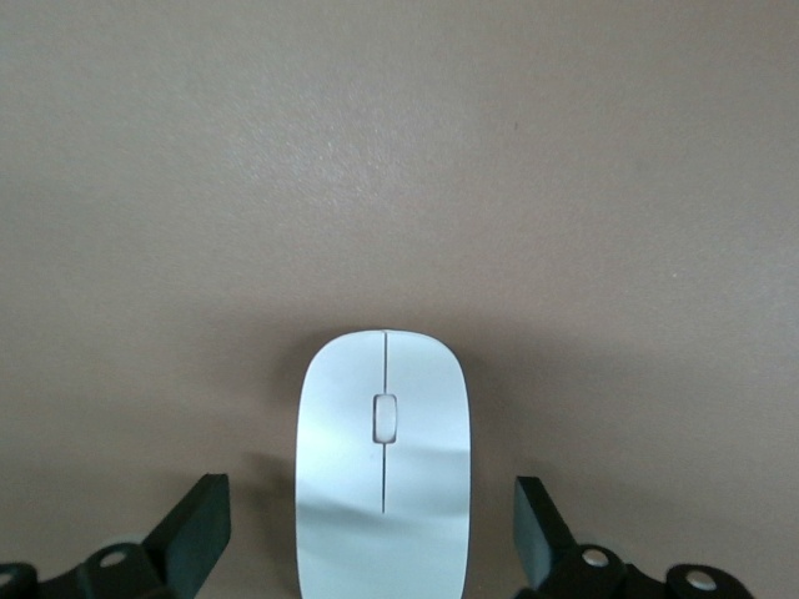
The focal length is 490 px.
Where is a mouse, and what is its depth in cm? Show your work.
Position in the image: (383, 446)
Opposite edges: (296, 464), (470, 464)
Size in the image = 470 − 296 = 174 px
Actual size ≈ 5.8 cm
Distance from the camera = focal length × actual size ÷ size in the image = 490 × 5.8 ÷ 174 = 16.3 cm
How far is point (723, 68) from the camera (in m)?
0.167
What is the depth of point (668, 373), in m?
0.179
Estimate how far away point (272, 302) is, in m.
0.170
